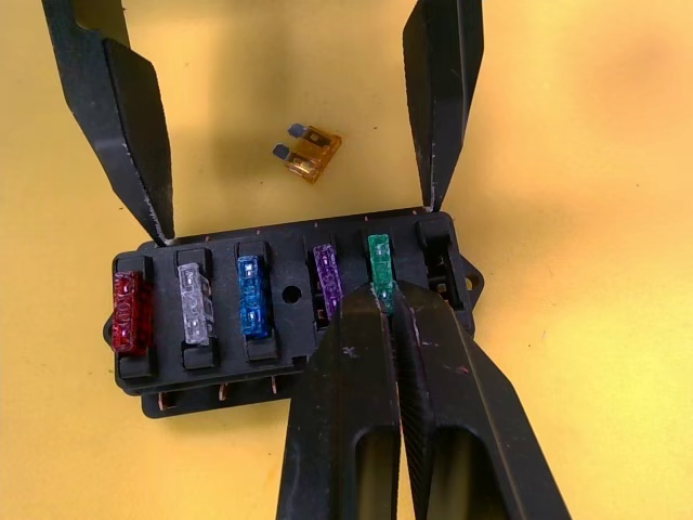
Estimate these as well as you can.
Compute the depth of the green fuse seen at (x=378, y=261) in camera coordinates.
10.8 centimeters from the camera.
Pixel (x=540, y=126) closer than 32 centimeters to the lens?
yes
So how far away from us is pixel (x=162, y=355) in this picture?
10.3 centimeters or so.
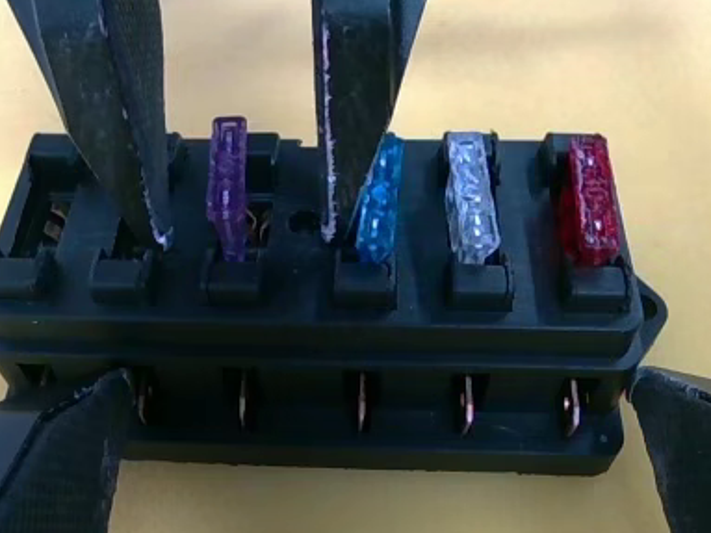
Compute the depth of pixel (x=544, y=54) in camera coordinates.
17.6 centimeters from the camera.
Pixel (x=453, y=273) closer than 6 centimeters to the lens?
no
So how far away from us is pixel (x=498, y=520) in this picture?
10.8 centimeters or so.
